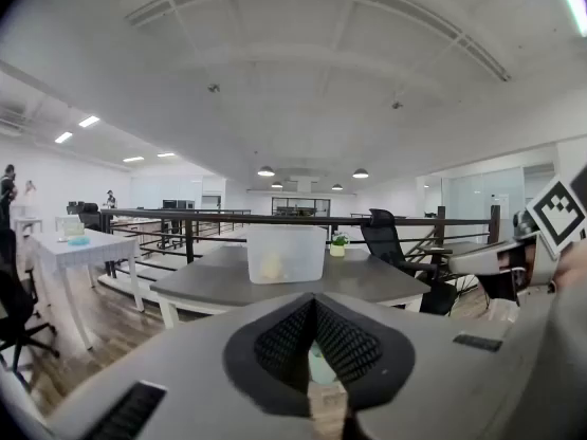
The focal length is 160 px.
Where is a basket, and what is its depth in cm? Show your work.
Location: (285, 252)
Endpoints: (246, 254), (324, 254)
Span in the image = 324 - 246 = 78 px
Real span: about 33.3 cm
Depth = focal length * real span / span in the image = 160 * 33.3 / 78 = 68.3 cm
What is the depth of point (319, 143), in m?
4.594
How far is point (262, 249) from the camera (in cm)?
62.6
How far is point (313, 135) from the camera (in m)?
4.214
